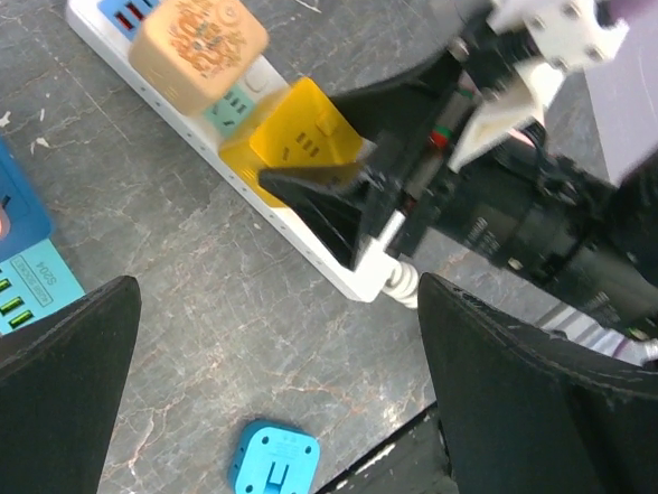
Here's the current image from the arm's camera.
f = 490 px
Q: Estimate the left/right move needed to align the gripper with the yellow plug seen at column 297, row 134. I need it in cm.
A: Measured sideways from the fingers, the position of the yellow plug seen at column 297, row 134 is 1.1 centimetres right.
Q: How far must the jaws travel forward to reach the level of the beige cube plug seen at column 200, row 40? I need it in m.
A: Ignoring sideways offset, the beige cube plug seen at column 200, row 40 is ahead of the fingertips along the approach axis by 0.163 metres.
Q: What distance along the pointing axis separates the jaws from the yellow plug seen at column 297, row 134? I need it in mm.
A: In the pointing direction, the distance still to close between the jaws and the yellow plug seen at column 297, row 134 is 145 millimetres.
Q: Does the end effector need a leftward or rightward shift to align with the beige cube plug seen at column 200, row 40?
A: To center on the beige cube plug seen at column 200, row 40, the arm must translate left.
